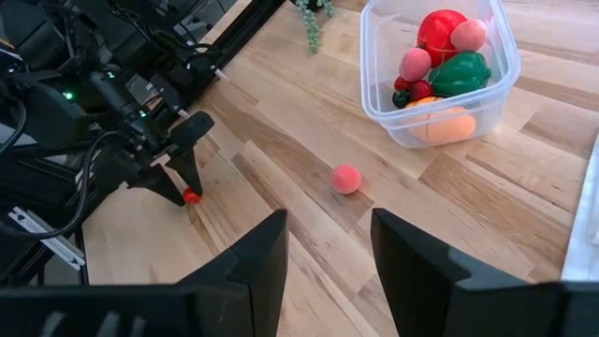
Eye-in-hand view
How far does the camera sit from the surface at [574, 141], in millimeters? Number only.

257

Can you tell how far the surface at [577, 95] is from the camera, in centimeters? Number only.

27.2

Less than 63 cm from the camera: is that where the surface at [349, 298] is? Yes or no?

Yes.

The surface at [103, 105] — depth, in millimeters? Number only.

351

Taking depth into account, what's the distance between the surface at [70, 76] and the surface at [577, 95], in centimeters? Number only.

50.5

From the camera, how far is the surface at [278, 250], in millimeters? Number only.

82

